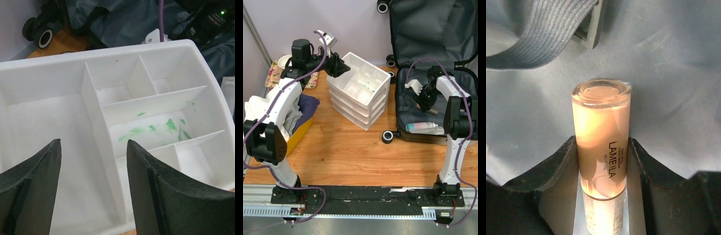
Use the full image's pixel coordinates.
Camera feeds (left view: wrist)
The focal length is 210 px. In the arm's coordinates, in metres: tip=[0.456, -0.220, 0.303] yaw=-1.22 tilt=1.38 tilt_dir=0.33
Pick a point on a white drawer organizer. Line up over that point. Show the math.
White drawer organizer: pixel (41, 118)
Where the gripper would land: (86, 172)
Offset right in the image ≈ -0.052 m
Offset up in the image ≈ 0.058 m
Image right, in the arm's axes = (cos(yaw), sin(yaw)) = (cos(-1.22), sin(-1.22)) = (0.344, -0.939)
Image up, in the arm's axes = (-sin(yaw), cos(yaw)) = (0.939, 0.344)
Move = offset right · image right + offset up · image up = -0.052 · (0.344, -0.939) + 0.058 · (0.939, 0.344) = (0.037, 0.069) m
Target = tip + move = (0.456, -0.220) + (0.037, 0.069) = (0.493, -0.151) m
Length of the move = √(0.037² + 0.069²) = 0.078 m
Lined up before the move (within 0.02 m)? 0.078 ≥ 0.02, so no
